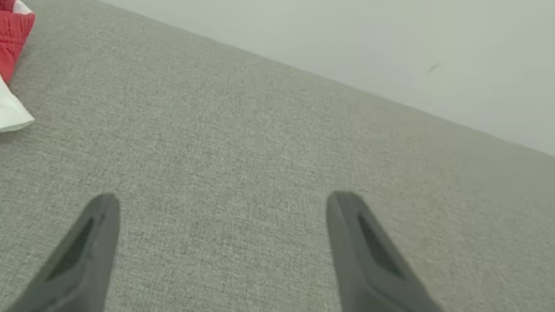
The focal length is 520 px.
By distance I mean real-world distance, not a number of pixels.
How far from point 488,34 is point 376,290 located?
64.4 centimetres

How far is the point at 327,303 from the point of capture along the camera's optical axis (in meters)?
0.245

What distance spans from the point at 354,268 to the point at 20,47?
0.282 metres

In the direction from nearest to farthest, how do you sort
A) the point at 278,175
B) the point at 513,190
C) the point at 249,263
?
the point at 249,263, the point at 278,175, the point at 513,190

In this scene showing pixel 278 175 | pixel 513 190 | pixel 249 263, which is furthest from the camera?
pixel 513 190

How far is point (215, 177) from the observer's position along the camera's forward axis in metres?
0.288

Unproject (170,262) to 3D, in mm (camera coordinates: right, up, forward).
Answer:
(-49, -48, 231)

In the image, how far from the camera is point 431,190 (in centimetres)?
36.3

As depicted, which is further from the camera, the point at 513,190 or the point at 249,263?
the point at 513,190

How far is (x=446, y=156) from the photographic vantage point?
42.2cm

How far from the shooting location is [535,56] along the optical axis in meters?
0.676

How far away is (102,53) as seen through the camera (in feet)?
1.186

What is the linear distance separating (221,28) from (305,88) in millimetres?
245

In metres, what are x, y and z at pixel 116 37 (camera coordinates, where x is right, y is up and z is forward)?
(-0.124, 0.091, 0.394)

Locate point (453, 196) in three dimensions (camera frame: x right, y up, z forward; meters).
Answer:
(0.119, -0.028, 0.370)

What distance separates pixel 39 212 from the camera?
22.6 cm

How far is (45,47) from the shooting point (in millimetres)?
343

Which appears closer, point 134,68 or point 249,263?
point 249,263

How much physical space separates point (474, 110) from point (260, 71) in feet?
1.259

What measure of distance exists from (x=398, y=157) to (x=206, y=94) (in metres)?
0.144

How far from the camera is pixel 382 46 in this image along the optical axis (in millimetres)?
665

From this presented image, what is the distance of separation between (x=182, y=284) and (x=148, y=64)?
0.198 m
